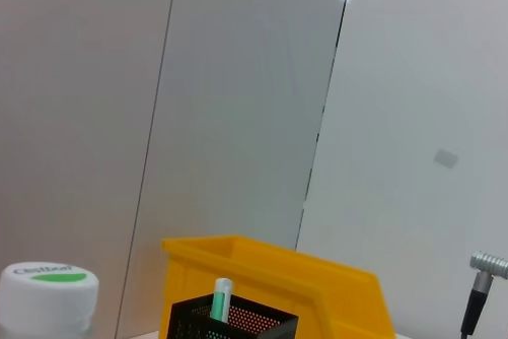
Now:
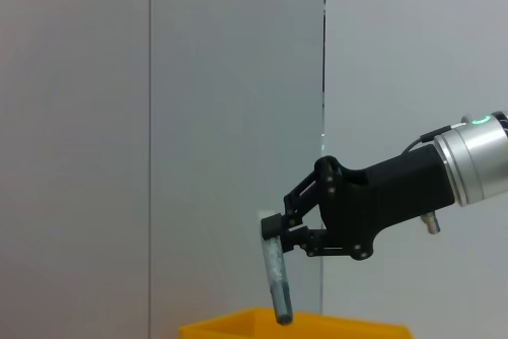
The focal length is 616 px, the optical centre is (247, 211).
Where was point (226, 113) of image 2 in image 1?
[240, 39]
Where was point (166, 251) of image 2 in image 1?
[161, 164]
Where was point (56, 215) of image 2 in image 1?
[62, 107]
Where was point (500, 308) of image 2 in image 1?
[464, 275]
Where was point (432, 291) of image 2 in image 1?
[403, 250]
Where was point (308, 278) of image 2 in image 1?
[288, 218]
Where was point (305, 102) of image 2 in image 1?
[318, 44]
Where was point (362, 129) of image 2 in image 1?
[368, 82]
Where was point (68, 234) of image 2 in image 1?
[71, 128]
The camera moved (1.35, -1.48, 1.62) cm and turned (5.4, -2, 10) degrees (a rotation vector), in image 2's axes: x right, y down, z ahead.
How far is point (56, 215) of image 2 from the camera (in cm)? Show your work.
Same point in image 1: (62, 107)
Lens distortion: small
With the camera's turn undone = (62, 107) rotated by (-5.4, 2, -10) degrees = (77, 197)
Disparity in x = 77 - 56 = 21 px
Pixels from centre = 77 - 247 = -170 px
Depth = (focal length * move right - pixels from centre * move ahead) / disparity = (616 * 1.35 - (-170) * 1.62) / 21 = (831.6 - (-275.4)) / 21 = 1107 / 21 = 52.7 cm
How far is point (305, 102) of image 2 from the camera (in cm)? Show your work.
Same point in image 1: (318, 44)
Lens distortion: small
With the camera's turn undone = (318, 44) rotated by (-5.4, 2, -10) degrees = (313, 93)
Disparity in y = 93 - 102 = -9 px, too small to triangulate
Depth ~ 92.2 cm
